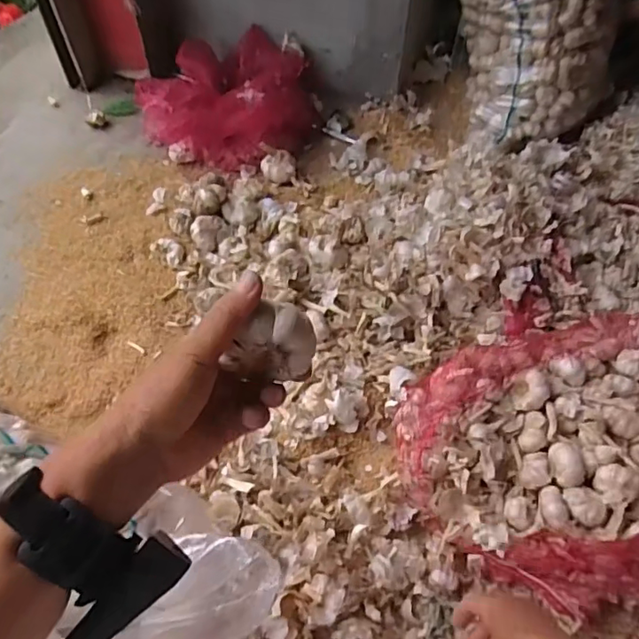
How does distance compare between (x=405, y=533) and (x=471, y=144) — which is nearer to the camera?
(x=405, y=533)

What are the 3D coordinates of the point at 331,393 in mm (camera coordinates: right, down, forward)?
(18, 115, 837)

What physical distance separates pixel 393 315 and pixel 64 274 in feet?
2.022

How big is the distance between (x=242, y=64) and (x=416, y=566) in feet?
3.765

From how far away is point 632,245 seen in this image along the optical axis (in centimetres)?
102.0

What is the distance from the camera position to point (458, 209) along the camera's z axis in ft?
3.339

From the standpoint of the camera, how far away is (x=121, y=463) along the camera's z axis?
0.950ft

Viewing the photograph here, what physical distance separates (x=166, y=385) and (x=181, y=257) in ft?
2.429

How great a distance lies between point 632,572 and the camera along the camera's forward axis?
668 millimetres

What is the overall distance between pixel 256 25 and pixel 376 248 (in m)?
0.644

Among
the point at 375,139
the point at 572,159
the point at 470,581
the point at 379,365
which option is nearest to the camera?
the point at 470,581

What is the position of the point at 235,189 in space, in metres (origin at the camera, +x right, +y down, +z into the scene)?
(-0.172, -0.264, 1.115)

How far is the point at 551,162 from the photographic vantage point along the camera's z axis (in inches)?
42.56

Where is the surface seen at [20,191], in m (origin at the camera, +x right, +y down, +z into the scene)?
(-0.633, -0.269, 1.150)

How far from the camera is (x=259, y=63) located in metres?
1.294

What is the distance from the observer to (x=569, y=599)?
65.9cm

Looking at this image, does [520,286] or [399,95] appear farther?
[399,95]

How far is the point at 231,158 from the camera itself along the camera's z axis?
118.7cm

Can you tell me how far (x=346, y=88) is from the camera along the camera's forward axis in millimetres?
1327

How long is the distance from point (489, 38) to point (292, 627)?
1.170 metres

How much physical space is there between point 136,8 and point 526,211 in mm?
981

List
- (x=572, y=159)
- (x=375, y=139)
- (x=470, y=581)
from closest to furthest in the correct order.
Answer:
1. (x=470, y=581)
2. (x=572, y=159)
3. (x=375, y=139)
